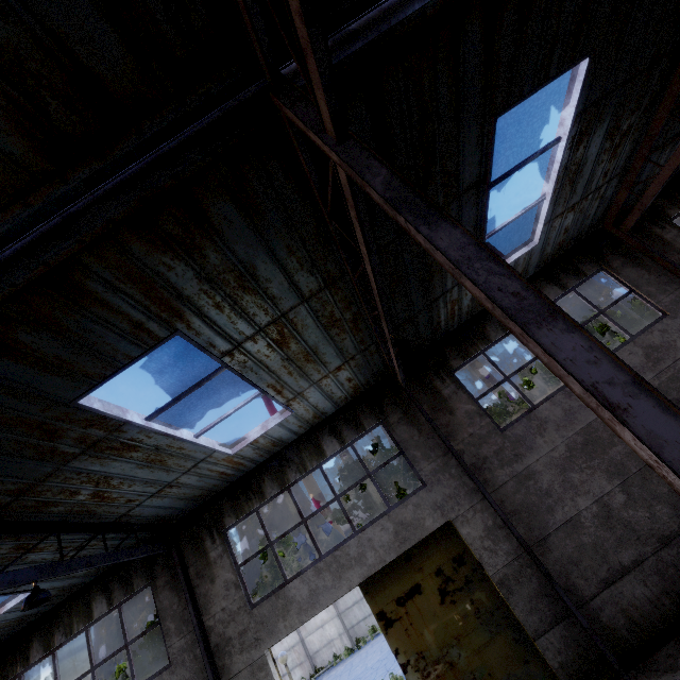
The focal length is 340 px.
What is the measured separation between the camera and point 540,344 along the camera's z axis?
6.10 feet

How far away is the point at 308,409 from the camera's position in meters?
9.38

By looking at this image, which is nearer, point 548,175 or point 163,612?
point 548,175

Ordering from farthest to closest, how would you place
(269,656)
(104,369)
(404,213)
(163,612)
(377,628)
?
1. (377,628)
2. (163,612)
3. (269,656)
4. (104,369)
5. (404,213)

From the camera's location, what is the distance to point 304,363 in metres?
7.70

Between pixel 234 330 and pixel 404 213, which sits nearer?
pixel 404 213

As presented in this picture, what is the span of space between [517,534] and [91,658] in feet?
38.6

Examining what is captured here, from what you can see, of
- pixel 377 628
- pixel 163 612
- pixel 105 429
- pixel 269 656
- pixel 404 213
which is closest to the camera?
pixel 404 213

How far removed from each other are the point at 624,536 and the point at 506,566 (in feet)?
8.75

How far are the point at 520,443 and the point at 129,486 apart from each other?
948 cm

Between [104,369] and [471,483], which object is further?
[471,483]

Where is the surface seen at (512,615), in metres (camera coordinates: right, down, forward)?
(3.88, 6.20, 7.65)

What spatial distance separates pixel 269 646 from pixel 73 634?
5993 millimetres

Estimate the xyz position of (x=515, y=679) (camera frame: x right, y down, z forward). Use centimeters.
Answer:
(377, 727, 729)

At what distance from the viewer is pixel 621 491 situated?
7.93 m

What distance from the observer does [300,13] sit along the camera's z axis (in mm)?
2143

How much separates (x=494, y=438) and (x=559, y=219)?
6.00m

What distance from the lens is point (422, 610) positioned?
8.12 m

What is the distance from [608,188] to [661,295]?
131 inches

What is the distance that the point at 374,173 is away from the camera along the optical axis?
2689mm

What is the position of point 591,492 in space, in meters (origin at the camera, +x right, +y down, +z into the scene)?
(5.95, 3.61, 8.05)

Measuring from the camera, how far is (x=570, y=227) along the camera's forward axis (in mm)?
9578

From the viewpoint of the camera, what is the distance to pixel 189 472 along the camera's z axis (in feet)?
28.0
